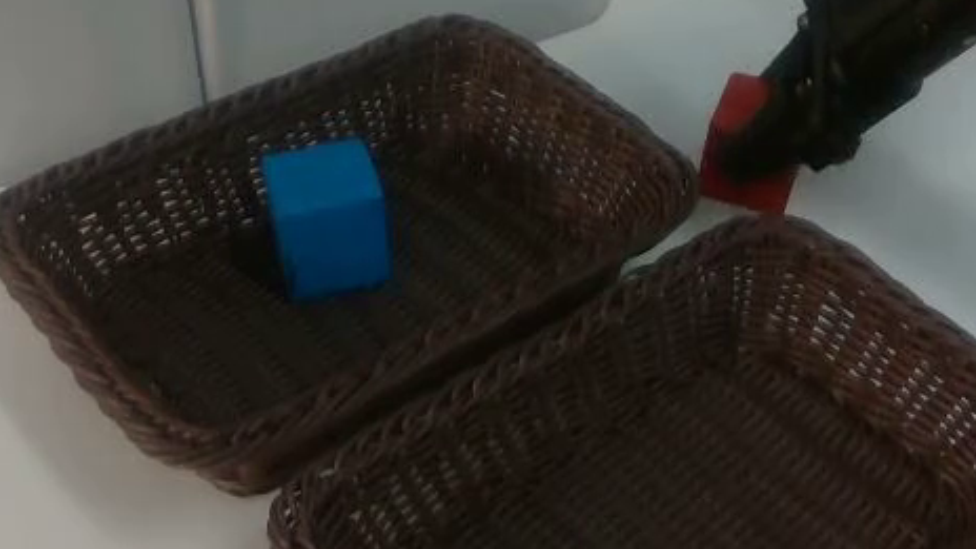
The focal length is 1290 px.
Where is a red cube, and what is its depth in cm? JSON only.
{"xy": [747, 190], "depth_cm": 67.4}
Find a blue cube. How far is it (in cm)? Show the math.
Position in the image: (324, 219)
Edge pixels: (316, 145), (342, 292)
Apparent size = √((342 - 316)² + (292 - 145)²) = 149 px
Actual size ≈ 6.9 cm
Depth = focal length · actual size / apparent size = 1290 · 6.9 / 149 = 59.7 cm
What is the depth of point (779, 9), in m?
0.825
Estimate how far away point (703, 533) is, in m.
0.532
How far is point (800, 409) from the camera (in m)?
0.581
